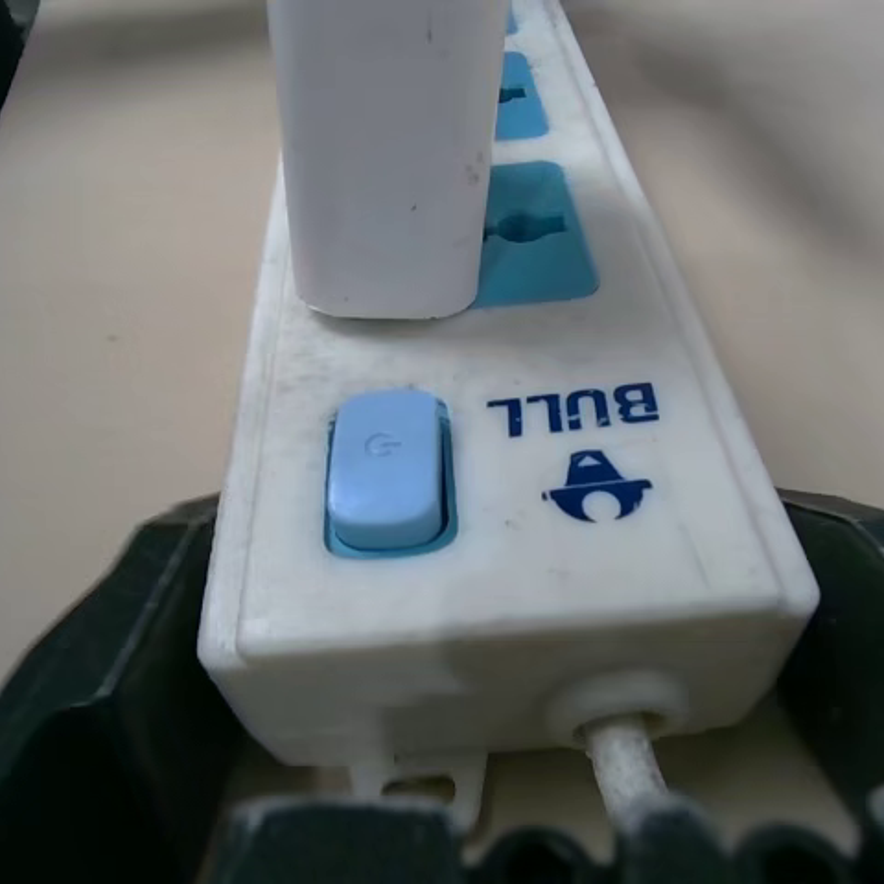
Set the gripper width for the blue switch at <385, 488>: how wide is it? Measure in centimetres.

1.1 centimetres

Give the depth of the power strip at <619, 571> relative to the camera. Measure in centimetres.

6.5 centimetres

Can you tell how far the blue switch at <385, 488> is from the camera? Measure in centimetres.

6.9 centimetres

